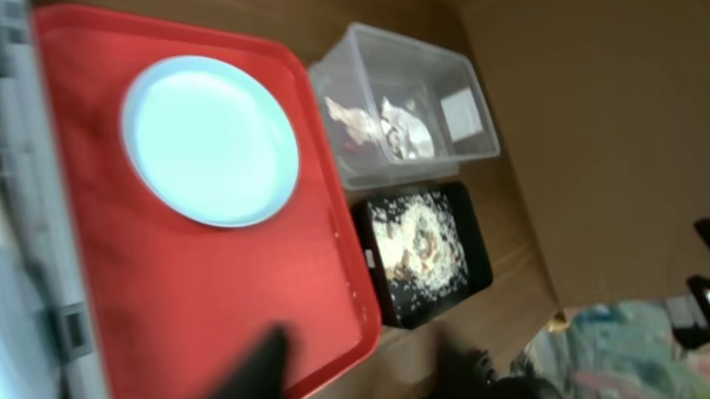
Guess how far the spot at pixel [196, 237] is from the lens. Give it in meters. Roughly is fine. Roughly 0.38 meters.
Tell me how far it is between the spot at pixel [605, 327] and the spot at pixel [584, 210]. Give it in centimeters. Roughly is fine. Roughly 173 centimeters.
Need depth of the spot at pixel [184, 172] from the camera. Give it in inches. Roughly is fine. Roughly 15 inches.
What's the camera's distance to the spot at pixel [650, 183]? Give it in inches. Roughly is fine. Roughly 30 inches.
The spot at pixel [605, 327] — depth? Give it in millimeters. Roughly 2165 millimeters.
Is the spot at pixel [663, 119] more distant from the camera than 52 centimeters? Yep.
